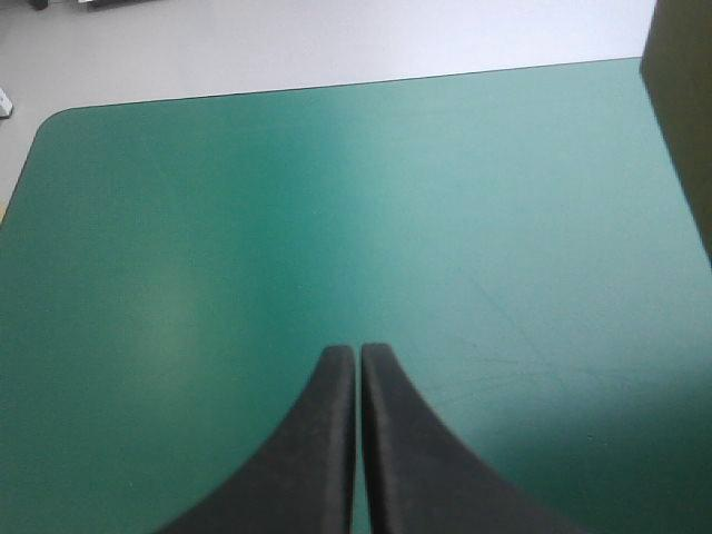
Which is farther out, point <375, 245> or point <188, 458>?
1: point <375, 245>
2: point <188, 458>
1: point <375, 245>
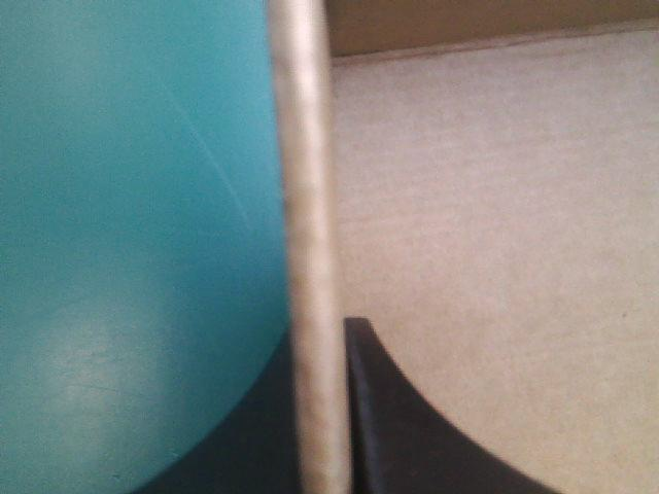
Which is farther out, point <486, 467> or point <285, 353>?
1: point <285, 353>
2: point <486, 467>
1: point <285, 353>
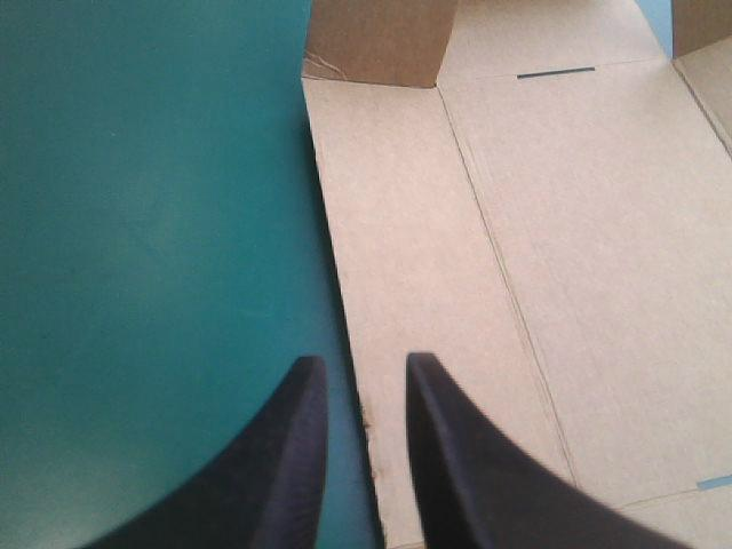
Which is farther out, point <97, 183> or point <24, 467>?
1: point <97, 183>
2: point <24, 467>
1: point <97, 183>
